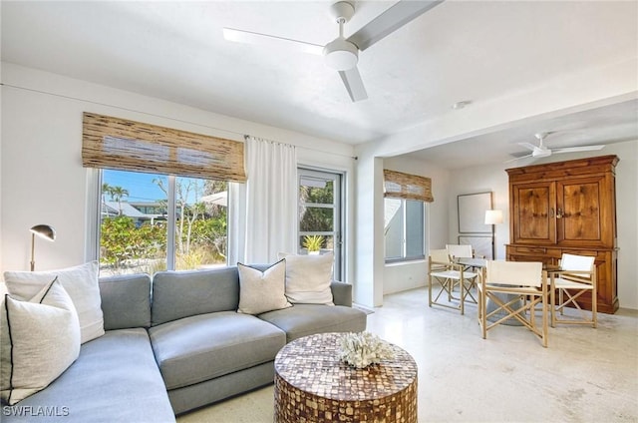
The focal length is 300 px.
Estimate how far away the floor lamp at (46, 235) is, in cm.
207.4
